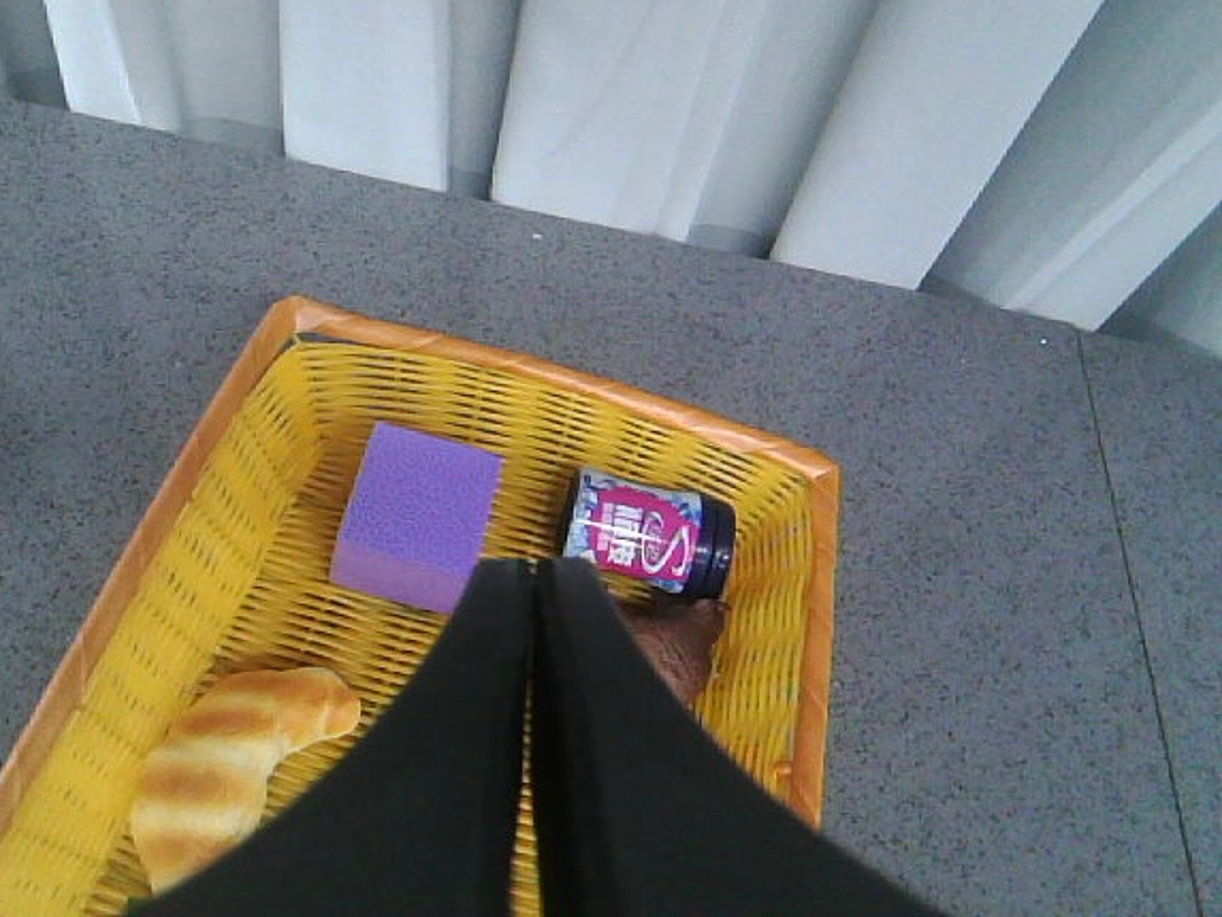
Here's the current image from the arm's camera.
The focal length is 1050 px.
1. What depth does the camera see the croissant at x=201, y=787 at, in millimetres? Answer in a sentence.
In camera coordinates, the croissant at x=201, y=787 has a depth of 395 mm.
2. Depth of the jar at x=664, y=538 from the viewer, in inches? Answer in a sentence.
In this image, the depth of the jar at x=664, y=538 is roughly 19.1 in.
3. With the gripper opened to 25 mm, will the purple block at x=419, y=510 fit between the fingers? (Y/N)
N.
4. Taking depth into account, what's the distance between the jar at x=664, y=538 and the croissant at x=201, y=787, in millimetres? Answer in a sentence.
The 3D distance between the jar at x=664, y=538 and the croissant at x=201, y=787 comes to 220 mm.
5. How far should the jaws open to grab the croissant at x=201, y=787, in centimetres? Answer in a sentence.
The estimated width of the croissant at x=201, y=787 is 4.6 cm.
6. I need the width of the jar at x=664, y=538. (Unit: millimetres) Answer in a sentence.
The width of the jar at x=664, y=538 is 43 mm.
